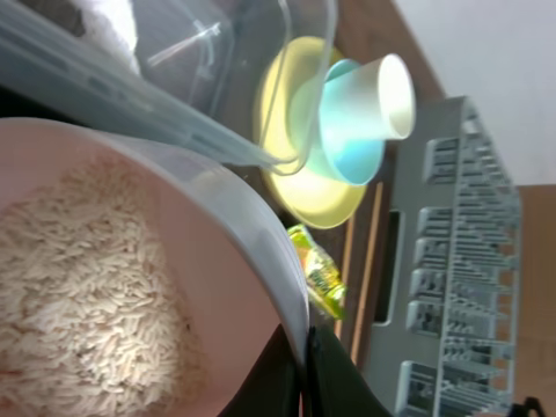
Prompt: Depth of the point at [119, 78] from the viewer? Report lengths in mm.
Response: Around 137 mm.

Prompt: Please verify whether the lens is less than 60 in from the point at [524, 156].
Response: Yes.

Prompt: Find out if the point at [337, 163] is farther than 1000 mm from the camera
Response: No.

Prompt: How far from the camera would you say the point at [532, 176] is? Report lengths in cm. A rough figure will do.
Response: Roughly 96 cm.

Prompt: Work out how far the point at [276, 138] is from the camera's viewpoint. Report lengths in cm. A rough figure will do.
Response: Somewhere near 35 cm.

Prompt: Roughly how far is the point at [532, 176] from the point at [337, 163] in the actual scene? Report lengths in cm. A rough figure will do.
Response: It's about 83 cm.

